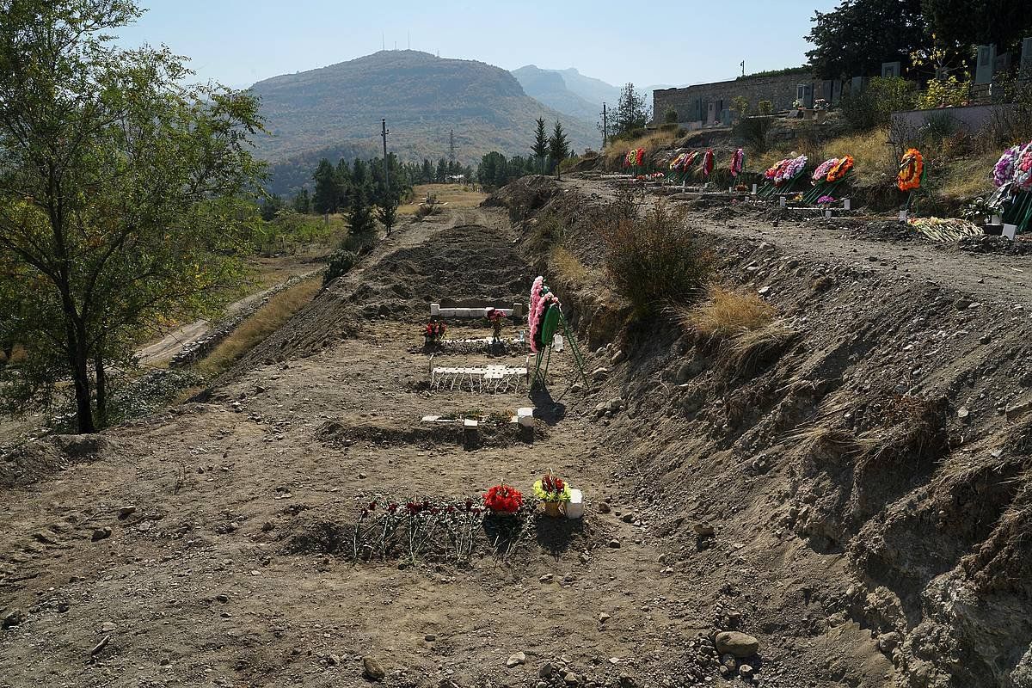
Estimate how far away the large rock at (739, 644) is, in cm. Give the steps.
Edge pixels: (714, 640), (759, 648)
Actual size ~ 27.8 cm
Size in the image = sqrt((759 - 714)**2 + (648 - 640)**2) = 46 px
Focal length ~ 690 px
Distance = focal length * actual size / size in the image = 690 * 27.8 / 46 = 417.0 cm
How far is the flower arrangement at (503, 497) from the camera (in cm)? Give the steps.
Edge pixels: (483, 500), (523, 500)
Actual size ~ 35.9 cm
Size in the image = 523 - 483 = 40 px
Distance = focal length * actual size / size in the image = 690 * 35.9 / 40 = 619.3 cm
